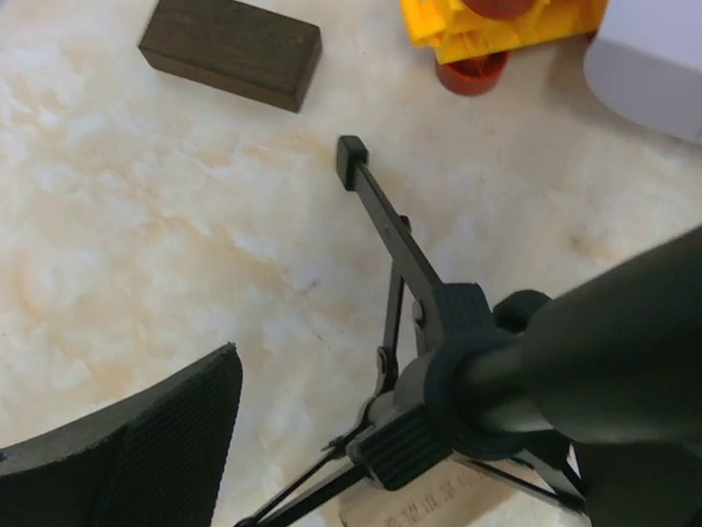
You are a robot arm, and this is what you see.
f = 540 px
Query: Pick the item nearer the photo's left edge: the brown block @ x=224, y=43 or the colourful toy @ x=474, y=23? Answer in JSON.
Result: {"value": "the brown block"}
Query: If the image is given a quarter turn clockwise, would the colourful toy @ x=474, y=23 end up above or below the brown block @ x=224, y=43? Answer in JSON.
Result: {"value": "below"}
